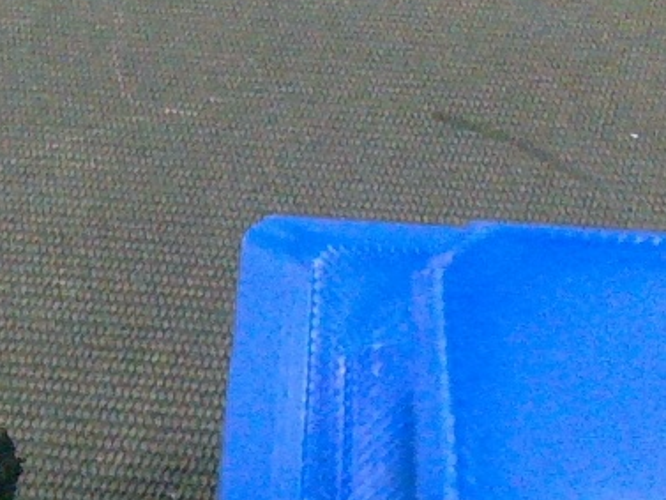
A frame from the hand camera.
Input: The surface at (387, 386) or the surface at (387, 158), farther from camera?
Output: The surface at (387, 158)
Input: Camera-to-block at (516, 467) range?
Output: About 2.0 in
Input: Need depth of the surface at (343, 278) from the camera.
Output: About 2.7 in
